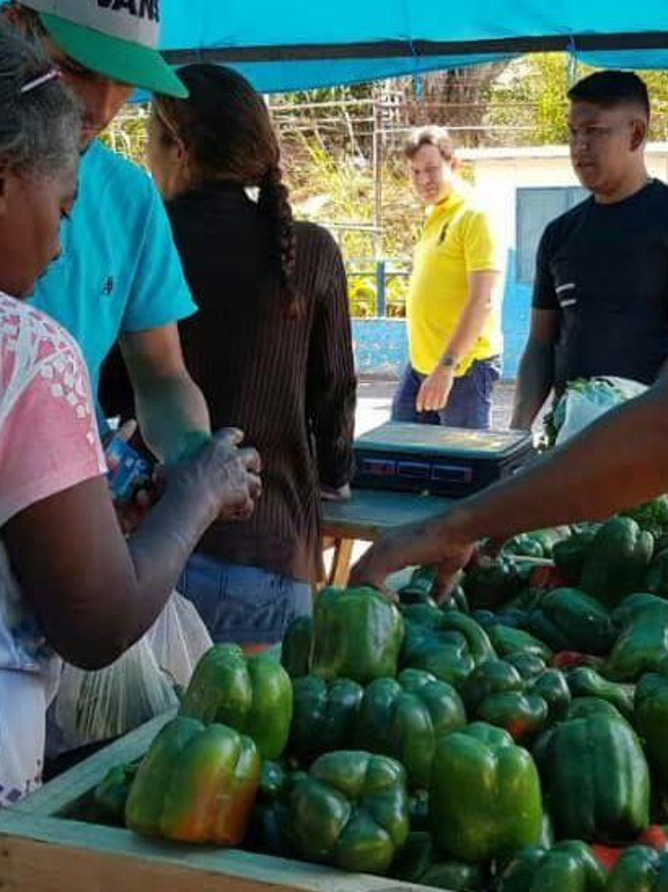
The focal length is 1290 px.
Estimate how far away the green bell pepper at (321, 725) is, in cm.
186.9
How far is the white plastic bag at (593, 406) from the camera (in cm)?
401.2
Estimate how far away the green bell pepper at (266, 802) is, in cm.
166.8
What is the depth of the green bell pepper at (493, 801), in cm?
161.0
